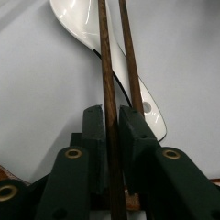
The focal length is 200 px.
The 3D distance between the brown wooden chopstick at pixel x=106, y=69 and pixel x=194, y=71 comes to 0.08 metres.
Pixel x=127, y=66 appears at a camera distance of 0.11 metres.
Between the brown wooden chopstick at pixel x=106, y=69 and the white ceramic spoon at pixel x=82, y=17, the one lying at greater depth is the white ceramic spoon.
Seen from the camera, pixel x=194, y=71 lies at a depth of 0.15 metres.
